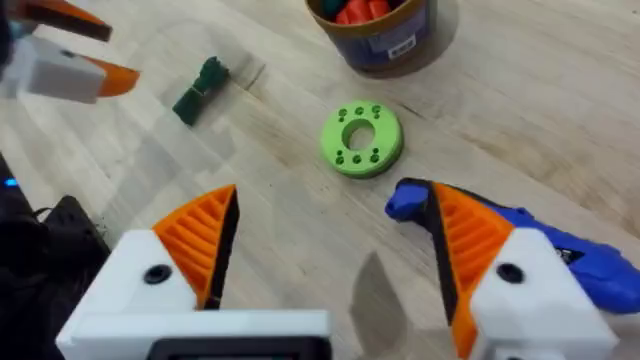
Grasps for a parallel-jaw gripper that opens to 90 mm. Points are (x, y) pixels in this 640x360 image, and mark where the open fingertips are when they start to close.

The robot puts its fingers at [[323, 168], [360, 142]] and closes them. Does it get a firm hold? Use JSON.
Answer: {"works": true}

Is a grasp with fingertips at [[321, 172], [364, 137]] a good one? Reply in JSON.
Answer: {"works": true}

